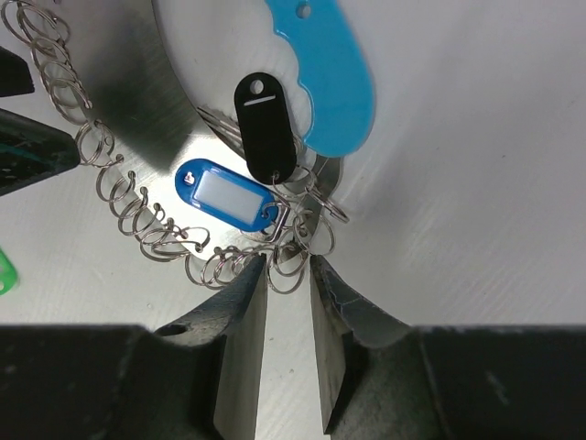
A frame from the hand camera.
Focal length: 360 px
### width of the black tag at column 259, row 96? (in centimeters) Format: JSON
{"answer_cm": 2.2}

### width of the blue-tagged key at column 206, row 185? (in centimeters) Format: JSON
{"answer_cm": 2.2}

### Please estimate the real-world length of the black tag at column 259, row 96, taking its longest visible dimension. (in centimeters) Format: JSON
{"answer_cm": 4.8}

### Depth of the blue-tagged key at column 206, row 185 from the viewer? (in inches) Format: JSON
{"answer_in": 6.4}

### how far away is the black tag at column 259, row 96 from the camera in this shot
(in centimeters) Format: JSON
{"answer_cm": 15.2}

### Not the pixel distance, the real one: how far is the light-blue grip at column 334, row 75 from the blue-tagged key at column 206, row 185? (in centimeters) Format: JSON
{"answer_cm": 7.3}

